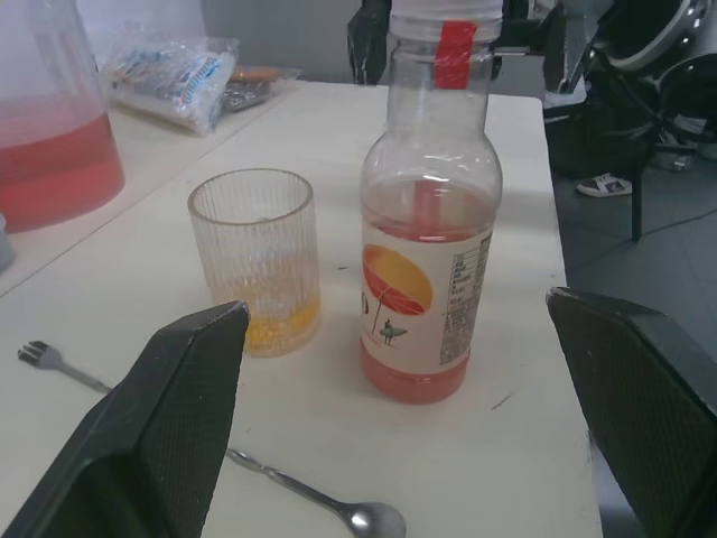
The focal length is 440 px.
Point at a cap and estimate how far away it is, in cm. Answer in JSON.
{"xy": [417, 19], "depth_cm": 15.0}
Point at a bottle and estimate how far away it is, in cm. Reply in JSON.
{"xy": [431, 178], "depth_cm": 17.6}
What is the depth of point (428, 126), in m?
0.17
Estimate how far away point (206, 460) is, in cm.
7.3
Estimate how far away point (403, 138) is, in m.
0.18
